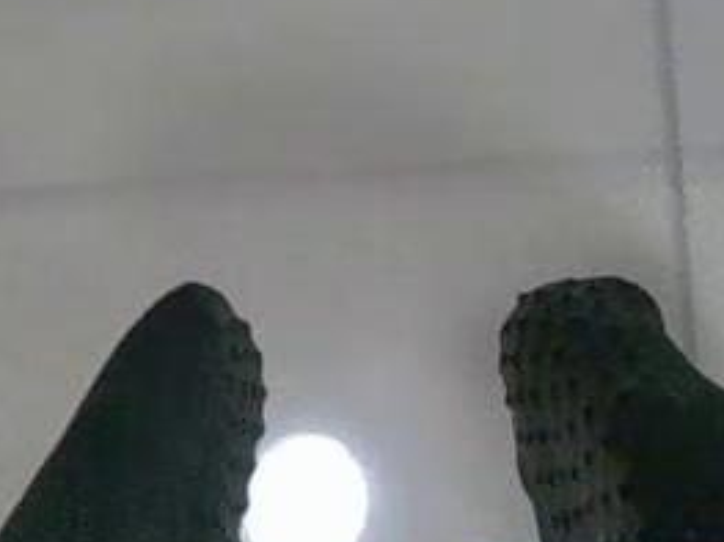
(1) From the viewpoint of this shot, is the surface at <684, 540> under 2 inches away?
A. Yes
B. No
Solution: B.
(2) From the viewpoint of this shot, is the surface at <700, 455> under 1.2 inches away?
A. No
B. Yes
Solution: A.
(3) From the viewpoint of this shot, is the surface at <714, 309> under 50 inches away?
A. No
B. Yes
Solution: B.
